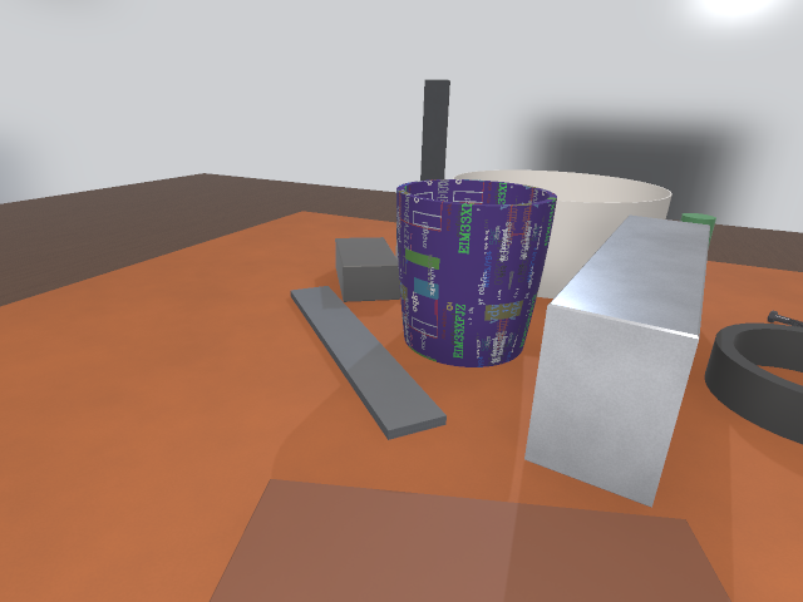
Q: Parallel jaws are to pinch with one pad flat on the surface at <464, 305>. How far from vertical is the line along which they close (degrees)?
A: 85°
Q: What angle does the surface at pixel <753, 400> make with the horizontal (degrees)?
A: 90°
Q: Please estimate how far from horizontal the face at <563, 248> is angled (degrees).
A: 85°
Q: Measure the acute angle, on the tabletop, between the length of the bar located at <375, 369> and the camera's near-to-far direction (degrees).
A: 25°
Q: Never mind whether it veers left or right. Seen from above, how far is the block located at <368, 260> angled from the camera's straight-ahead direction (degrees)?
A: 12°
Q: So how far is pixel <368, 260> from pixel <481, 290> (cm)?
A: 13 centimeters
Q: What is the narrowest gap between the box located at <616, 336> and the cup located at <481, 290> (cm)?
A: 3 centimeters
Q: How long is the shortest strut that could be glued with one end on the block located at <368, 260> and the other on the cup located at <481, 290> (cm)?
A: 3 centimeters
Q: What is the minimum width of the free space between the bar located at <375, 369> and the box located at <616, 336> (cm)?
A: 4 centimeters
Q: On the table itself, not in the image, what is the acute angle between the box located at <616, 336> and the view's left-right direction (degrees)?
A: 59°
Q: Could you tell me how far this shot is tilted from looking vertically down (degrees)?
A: 68°
